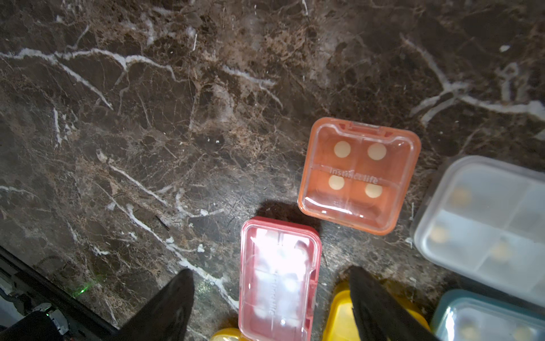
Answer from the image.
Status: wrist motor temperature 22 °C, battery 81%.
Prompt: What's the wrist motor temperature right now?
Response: 22 °C

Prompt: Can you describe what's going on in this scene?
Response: Several small plastic cases in different colours sit on a dark brown marbled surface with pale veins. An orange one holding round, pale pieces is right of centre, with a pink one below it and others along the right and bottom edges. Dark, blurry gripper fingers reach in from the bottom.

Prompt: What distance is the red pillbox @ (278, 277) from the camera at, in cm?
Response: The range from the camera to the red pillbox @ (278, 277) is 16.2 centimetres.

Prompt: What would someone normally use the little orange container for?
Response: It looks like a small pill case, normally used for storing and carrying tablets.

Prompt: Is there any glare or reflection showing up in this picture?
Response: Yes, bright patches of light reflect off the shiny plastic lids, especially the pink one.

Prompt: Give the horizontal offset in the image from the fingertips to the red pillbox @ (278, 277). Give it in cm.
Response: In the left-right direction, the red pillbox @ (278, 277) is displaced from the claw by 0.5 centimetres to the right.

